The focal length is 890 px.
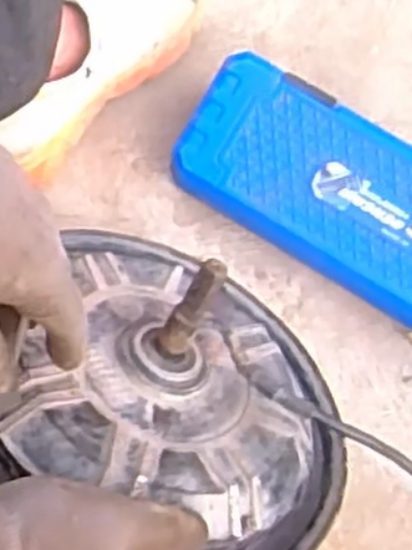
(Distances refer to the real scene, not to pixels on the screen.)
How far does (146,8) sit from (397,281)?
0.298m

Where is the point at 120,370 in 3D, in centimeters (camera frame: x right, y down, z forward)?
(-5.0, 5.4, 51.7)

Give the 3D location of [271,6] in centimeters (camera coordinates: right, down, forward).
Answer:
(6.0, -24.6, 80.4)

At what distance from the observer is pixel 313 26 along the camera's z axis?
805mm

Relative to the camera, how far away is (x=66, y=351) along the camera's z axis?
45.1 centimetres

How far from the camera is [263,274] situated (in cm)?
72.5

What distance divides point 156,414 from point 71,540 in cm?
10.8

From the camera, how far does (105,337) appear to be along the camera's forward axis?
533 millimetres

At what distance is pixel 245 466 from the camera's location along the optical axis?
505mm

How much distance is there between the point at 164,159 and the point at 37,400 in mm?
313

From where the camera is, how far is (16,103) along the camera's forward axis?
2.007ft

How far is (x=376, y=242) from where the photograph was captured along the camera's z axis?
678 mm

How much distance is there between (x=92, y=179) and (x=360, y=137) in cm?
21.8

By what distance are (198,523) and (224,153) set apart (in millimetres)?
311

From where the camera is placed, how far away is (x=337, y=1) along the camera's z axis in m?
0.817

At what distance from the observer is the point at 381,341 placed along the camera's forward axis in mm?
722

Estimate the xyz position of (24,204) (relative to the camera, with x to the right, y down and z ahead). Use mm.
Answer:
(-80, -31, 387)
